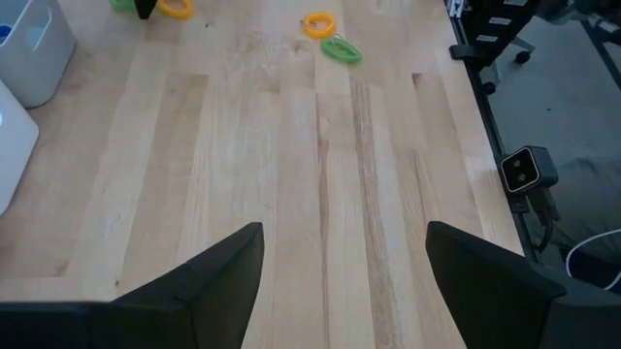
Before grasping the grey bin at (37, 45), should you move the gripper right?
no
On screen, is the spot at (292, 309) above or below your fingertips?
below
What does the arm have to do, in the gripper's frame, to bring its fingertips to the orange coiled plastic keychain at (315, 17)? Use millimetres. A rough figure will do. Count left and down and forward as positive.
7, -121, 426
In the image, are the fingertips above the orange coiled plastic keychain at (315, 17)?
no
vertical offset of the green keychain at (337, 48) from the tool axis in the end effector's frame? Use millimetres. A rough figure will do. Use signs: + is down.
-76
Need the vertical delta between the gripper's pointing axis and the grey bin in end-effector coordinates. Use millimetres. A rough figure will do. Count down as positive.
-75
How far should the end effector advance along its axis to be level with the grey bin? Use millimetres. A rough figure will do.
251
